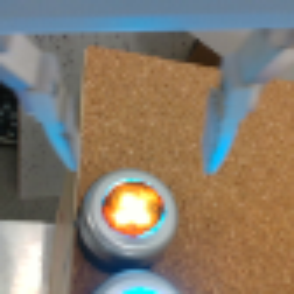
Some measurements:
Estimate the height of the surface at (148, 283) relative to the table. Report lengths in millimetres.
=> Its height is 40 mm.
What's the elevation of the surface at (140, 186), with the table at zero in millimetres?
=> Its height is 42 mm.
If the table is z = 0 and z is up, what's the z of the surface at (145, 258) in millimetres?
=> Its height is 29 mm.
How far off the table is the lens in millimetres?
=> The camera is at 260 mm.
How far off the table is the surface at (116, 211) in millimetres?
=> Its height is 41 mm.
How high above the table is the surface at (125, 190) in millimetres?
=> It's 42 mm up.
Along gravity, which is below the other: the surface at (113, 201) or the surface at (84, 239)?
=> It's the surface at (84, 239).
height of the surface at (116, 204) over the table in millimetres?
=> It's 42 mm up.
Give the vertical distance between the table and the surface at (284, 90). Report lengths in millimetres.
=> Its height is 0 mm.
